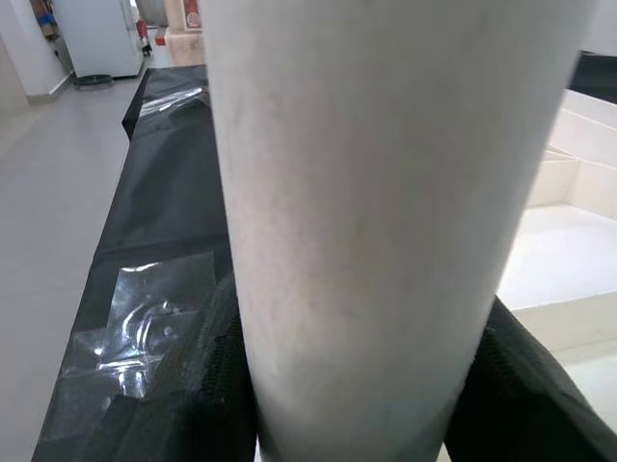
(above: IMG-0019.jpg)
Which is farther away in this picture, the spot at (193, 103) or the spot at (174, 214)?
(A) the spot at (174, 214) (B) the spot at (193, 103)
(B)
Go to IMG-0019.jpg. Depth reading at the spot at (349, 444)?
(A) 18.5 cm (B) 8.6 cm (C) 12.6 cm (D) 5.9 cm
(D)
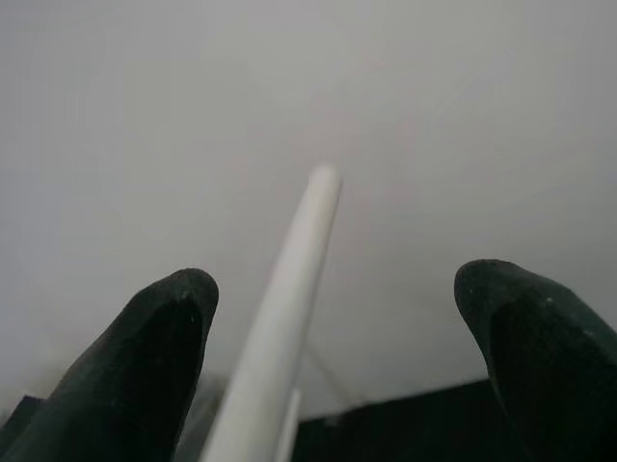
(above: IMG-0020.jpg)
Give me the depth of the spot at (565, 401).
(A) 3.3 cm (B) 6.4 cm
(B)
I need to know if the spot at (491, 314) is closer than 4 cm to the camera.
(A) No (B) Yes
(A)
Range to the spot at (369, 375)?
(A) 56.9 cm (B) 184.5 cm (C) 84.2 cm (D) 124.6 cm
(C)
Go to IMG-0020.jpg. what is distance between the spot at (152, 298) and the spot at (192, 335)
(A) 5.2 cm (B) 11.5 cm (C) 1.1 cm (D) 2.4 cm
(C)
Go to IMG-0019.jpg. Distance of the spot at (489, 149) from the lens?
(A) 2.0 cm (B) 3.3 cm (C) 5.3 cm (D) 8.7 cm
(C)
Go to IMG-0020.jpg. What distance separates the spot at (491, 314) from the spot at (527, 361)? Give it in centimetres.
1.4 cm
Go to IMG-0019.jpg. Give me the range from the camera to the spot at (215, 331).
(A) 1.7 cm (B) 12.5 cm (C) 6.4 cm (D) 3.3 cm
(C)
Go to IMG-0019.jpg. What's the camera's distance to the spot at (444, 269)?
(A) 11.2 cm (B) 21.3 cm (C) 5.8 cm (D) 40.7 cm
(C)
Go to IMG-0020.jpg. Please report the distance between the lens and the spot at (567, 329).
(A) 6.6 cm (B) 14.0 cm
(A)
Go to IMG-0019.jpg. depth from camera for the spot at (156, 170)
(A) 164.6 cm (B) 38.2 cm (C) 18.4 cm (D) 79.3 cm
(B)
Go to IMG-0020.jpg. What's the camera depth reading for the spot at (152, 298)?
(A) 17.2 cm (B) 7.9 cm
(B)
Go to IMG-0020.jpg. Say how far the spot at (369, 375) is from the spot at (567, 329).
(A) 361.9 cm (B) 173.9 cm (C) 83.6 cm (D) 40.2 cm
(C)
